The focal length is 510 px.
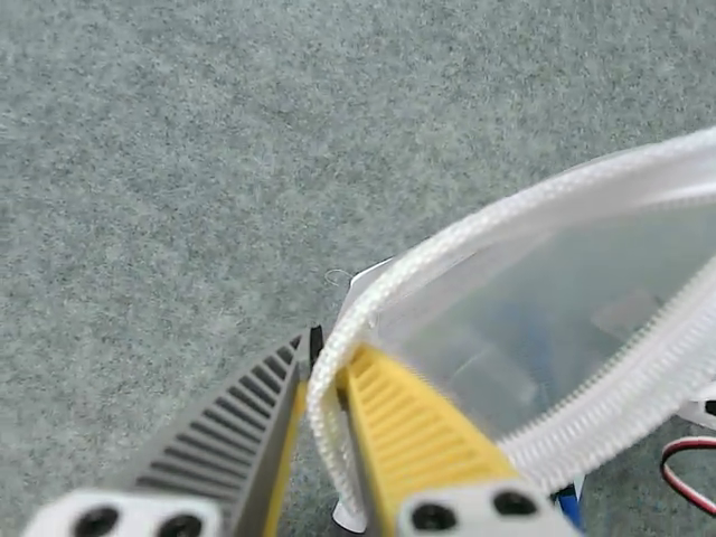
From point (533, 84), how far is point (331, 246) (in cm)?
15.4

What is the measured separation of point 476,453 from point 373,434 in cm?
1.9

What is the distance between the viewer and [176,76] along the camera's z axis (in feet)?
0.908

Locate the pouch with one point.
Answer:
(503,314)

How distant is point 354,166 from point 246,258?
8.0 centimetres

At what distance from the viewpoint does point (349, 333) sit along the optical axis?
116 millimetres

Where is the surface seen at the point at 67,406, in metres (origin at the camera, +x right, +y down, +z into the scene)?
(-0.147, 0.076, 0.270)

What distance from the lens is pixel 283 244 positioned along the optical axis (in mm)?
285

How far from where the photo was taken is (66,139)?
270 mm

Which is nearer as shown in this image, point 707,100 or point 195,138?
point 195,138

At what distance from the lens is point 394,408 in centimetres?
10.1

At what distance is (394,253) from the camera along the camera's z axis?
293 mm

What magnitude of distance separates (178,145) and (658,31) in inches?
11.74

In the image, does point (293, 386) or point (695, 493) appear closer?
point (293, 386)

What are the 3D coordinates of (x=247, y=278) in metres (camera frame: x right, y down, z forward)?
(-0.055, 0.009, 0.282)

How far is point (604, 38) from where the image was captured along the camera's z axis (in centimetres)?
31.0

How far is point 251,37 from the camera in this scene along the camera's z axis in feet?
0.926

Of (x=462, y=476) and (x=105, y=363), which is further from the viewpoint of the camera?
(x=105, y=363)
